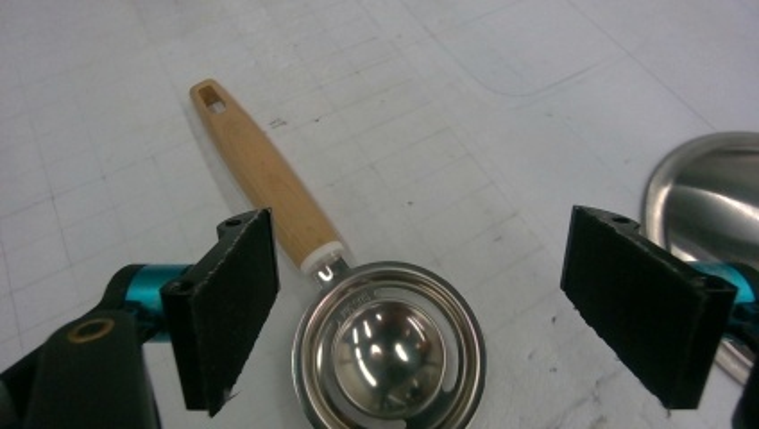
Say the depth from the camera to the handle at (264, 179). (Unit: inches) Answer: 6.7 inches, roughly.
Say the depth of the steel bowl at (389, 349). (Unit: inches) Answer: 5.9 inches, roughly.
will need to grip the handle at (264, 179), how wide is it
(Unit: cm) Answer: Best guess: 2.2 centimetres.
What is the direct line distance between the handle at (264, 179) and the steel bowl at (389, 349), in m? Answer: ~0.089 metres
